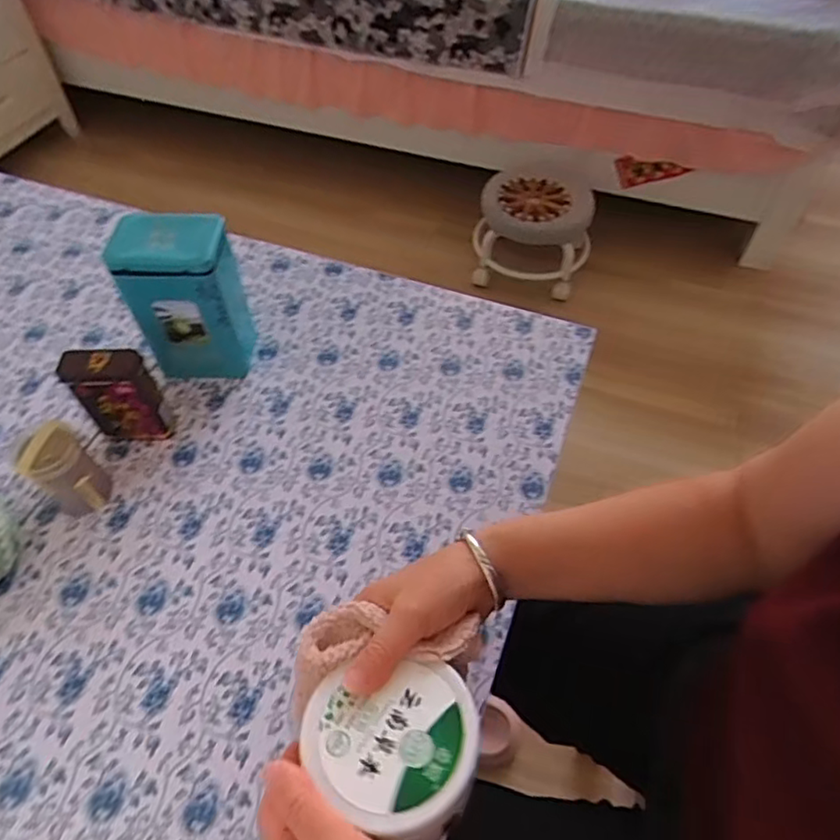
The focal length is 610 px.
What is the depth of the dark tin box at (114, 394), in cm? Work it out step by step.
Opposite edges: (83, 349), (156, 440)
Real size ≈ 9.8 cm
Size in pixels = √((156 − 83)² + (440 − 349)²) = 117 px
Distance = focal length × real size / size in pixels = 610 × 9.8 / 117 = 51.1 cm
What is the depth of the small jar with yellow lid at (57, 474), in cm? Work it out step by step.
Opposite edges: (29, 435), (102, 507)
Real size ≈ 8.1 cm
Size in pixels = √((102 − 29)² + (507 − 435)²) = 103 px
Distance = focal length × real size / size in pixels = 610 × 8.1 / 103 = 48.0 cm
